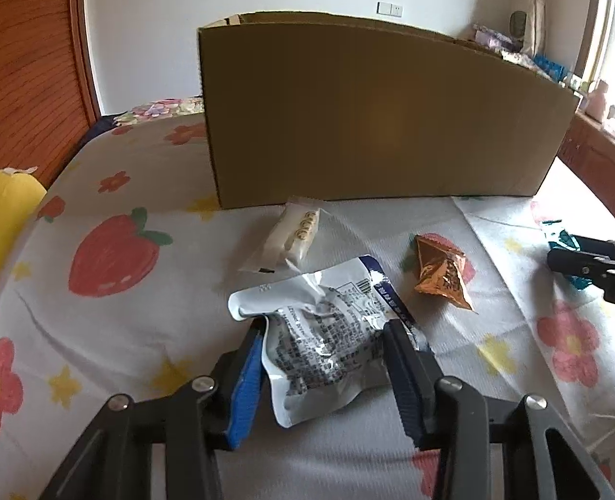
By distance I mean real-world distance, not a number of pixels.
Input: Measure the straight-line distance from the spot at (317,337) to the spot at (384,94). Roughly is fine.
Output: The segment joining the spot at (317,337) and the spot at (384,94) has a length of 133 mm.
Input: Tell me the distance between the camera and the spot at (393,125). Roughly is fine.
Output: The spot at (393,125) sits 165 mm from the camera.
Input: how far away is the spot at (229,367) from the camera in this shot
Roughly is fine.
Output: Relative to the camera, the spot at (229,367) sits at a depth of 83 mm.
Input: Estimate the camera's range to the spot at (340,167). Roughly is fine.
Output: The distance from the camera to the spot at (340,167) is 185 mm.
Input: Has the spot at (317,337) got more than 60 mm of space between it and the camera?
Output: yes
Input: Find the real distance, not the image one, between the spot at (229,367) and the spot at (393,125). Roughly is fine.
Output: A straight line from the spot at (229,367) to the spot at (393,125) would be 157 mm long.
